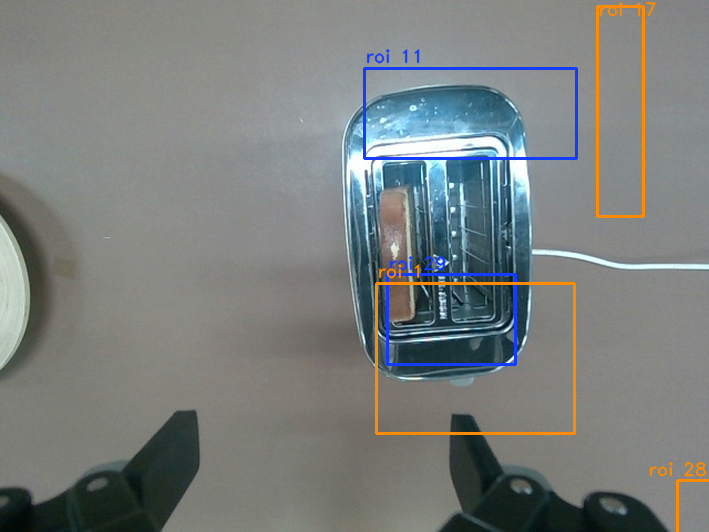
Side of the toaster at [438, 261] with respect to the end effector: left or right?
right
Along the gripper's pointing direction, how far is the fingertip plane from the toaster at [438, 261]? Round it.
8 inches
